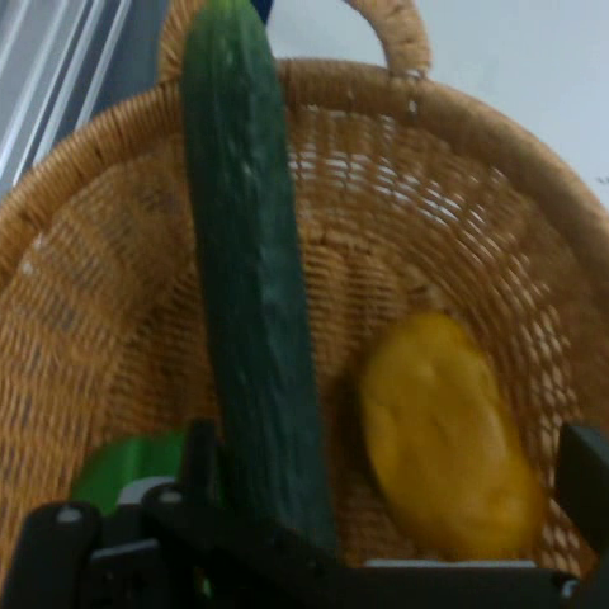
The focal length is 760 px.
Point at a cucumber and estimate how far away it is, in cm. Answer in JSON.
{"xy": [242, 189], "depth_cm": 25.9}
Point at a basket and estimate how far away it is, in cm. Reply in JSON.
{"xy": [65, 348], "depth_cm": 33.6}
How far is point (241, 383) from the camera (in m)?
0.244
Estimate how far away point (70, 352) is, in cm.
33.7
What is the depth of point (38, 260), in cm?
32.6
